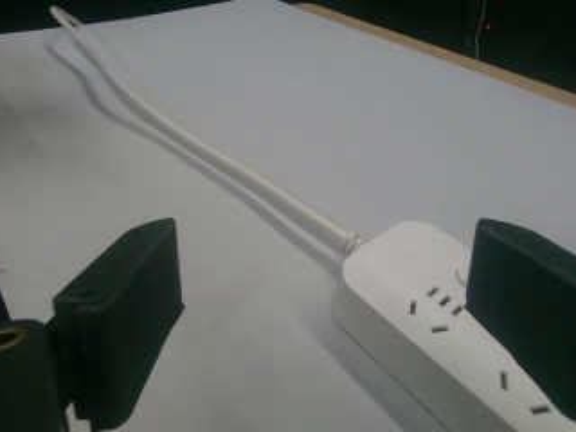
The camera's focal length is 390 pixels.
Let me know the depth of the point at x=207, y=251. (Unit: centimeters) Answer: 22.7
Could you estimate how far the strip @ x=422, y=333 is from the camera (centimeters)? Answer: 15.9
closest to cam between the point at x=204, y=188 and the point at x=530, y=407? Answer: point at x=530, y=407
Need depth of the point at x=508, y=146 from the camera. (Unit: centimeters) Answer: 34.1
